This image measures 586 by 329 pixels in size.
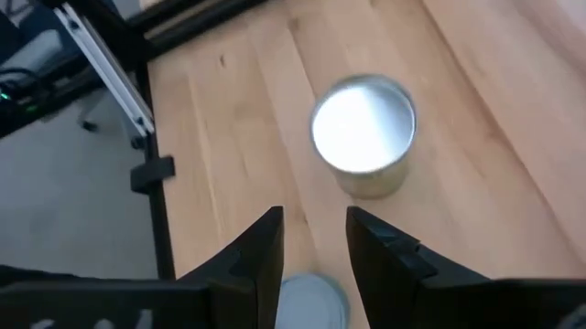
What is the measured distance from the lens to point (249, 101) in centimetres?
33.6

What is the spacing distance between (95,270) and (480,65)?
5.390 feet

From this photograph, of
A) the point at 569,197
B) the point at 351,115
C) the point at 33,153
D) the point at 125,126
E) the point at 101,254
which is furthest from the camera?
the point at 33,153

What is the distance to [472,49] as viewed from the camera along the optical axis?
27.5 centimetres

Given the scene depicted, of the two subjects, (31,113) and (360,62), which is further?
(31,113)

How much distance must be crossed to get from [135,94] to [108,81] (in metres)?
0.030

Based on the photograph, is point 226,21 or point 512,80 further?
point 226,21

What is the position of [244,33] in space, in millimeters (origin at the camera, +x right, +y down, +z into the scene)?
(-59, -167, 368)

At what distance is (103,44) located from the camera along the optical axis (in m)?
0.342

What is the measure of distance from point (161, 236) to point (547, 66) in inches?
15.84

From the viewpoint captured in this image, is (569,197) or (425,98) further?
(425,98)

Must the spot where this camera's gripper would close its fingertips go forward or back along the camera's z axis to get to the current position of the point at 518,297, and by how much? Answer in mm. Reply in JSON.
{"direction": "back", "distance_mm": 72}

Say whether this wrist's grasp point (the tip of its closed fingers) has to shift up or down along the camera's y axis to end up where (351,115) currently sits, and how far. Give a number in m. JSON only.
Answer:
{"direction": "up", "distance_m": 0.051}

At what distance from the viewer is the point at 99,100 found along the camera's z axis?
1.682 meters

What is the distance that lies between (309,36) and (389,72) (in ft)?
0.341

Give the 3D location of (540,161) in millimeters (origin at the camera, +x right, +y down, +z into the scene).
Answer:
(199, -5, 234)

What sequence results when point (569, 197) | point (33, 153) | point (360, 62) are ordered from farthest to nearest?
point (33, 153) > point (360, 62) > point (569, 197)

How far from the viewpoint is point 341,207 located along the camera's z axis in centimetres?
27.2

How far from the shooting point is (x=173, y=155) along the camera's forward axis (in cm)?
34.9

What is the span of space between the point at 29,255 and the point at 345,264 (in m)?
1.919

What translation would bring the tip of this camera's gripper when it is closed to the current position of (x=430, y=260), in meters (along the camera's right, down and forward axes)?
(0.021, 0.002, -0.043)

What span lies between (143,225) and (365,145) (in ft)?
4.619

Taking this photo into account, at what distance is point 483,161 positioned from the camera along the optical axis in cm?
24.7

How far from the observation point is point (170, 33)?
39.0 centimetres

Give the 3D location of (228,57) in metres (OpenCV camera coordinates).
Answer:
(-0.078, -0.136, 0.365)

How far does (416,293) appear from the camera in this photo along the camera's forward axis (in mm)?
61

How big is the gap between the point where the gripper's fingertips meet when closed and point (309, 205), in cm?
17.3
